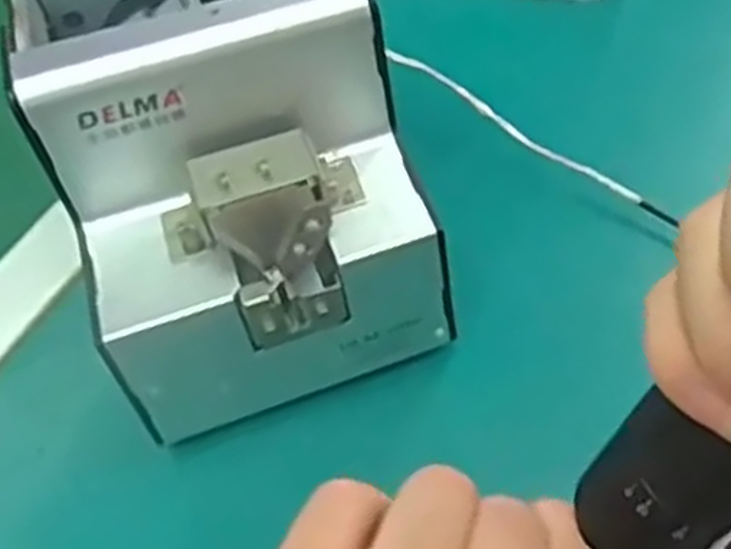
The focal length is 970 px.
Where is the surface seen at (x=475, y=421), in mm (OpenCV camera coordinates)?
(48, 62, 417)

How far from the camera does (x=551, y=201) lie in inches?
17.39

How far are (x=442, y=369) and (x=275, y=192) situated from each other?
11.9cm

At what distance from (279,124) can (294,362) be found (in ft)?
0.30

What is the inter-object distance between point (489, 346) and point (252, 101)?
0.15 m

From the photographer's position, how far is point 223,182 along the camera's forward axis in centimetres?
35.1

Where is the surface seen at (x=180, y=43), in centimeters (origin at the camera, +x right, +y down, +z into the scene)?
(-6.2, -7.9, 33.8)

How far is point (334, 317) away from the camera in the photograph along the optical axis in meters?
0.38

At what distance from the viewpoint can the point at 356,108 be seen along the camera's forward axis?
0.38m

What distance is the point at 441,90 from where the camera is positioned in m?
0.48

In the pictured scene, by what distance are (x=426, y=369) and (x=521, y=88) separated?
287 millimetres

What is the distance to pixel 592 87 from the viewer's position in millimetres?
621

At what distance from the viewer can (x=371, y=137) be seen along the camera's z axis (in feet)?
1.26

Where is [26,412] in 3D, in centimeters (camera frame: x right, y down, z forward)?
(-13.6, 5.5, 42.9)

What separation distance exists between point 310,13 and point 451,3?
0.992 feet

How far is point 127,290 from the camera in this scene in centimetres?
35.8

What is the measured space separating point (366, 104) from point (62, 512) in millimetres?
194

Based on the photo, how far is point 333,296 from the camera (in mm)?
365
